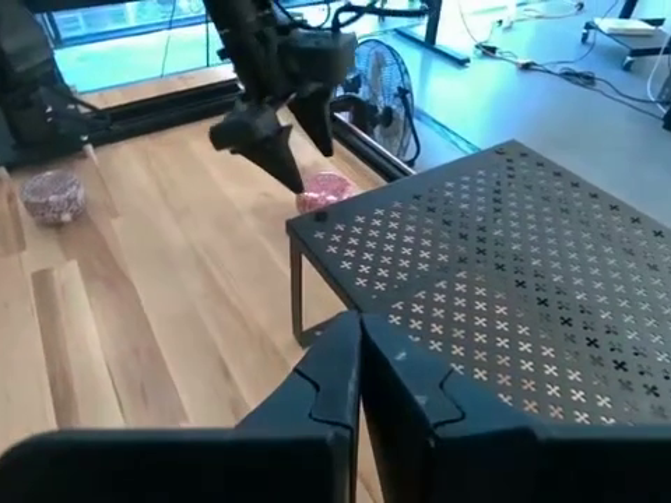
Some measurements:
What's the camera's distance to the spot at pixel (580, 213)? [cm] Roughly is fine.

31 cm

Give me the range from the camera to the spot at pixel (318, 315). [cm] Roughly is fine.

42 cm

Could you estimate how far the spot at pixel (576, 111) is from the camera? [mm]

2746 mm

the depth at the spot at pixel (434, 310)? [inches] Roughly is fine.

10 in

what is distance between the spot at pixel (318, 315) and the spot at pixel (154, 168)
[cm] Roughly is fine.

33 cm

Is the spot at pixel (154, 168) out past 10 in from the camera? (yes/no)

yes

